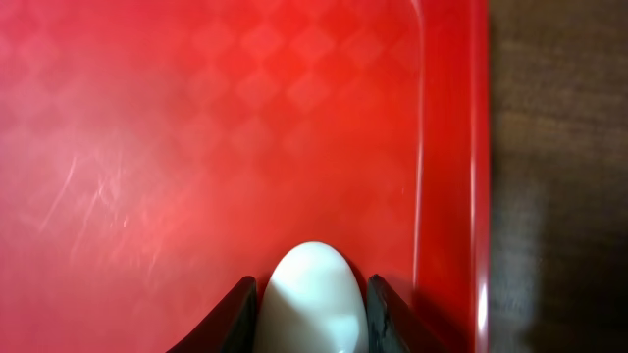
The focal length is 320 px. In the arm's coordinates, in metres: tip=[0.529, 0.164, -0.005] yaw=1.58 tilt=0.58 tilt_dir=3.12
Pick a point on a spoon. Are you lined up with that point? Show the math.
Spoon: pixel (313, 293)
Going straight down, the gripper lands at: (310, 292)
Error right in the image ≈ 0.001 m
Error up in the image ≈ 0.000 m
Image right, in the arm's axes = (cos(yaw), sin(yaw)) = (cos(1.58), sin(1.58)) = (-0.009, 1.000)
Image up, in the arm's axes = (-sin(yaw), cos(yaw)) = (-1.000, -0.009)
Move = error right × image right + error up × image up = 0.001 × (-0.009, 1.000) + 0.000 × (-1.000, -0.009) = (0.000, 0.001) m
Target = tip + move = (0.529, 0.164) + (0.000, 0.001) = (0.529, 0.165) m
Distance to move = √(0.000² + 0.001²) = 0.001 m
Lined up (within 0.02 m)? 0.001 < 0.02, so yes
